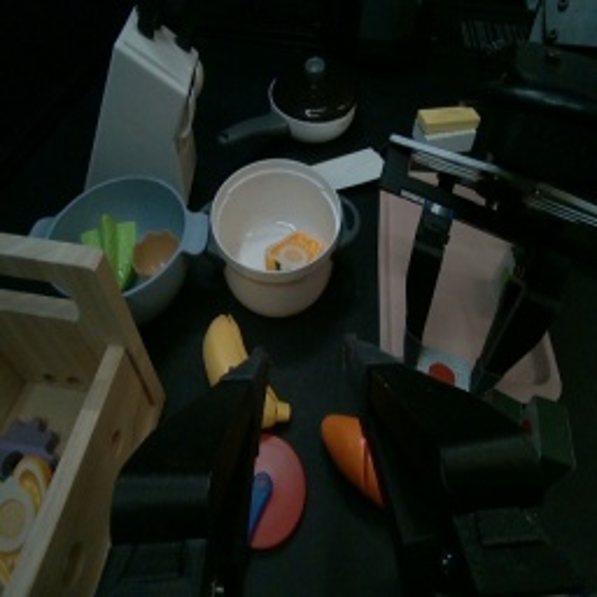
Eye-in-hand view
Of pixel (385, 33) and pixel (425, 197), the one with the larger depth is pixel (385, 33).
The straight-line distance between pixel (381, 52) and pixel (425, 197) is 45.3 cm.
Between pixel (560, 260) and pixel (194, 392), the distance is 27.1 cm.
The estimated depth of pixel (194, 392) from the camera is 31.8 cm.
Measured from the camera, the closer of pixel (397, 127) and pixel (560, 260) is pixel (560, 260).
